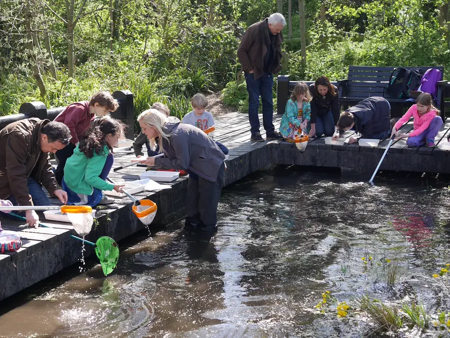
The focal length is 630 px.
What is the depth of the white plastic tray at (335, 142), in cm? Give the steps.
Edge pixels: (324, 140), (344, 141)
Real size ≈ 28.5 cm
Apparent size = sqrt((344 - 324)^2 + (141 - 140)^2) = 20 px
Distance = focal length * real size / apparent size = 630 * 28.5 / 20 = 897.8 cm
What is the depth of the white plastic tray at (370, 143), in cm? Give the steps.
Edge pixels: (358, 142), (379, 142)
Real size ≈ 28.6 cm
Apparent size = 379 - 358 = 21 px
Distance = focal length * real size / apparent size = 630 * 28.6 / 21 = 858.0 cm
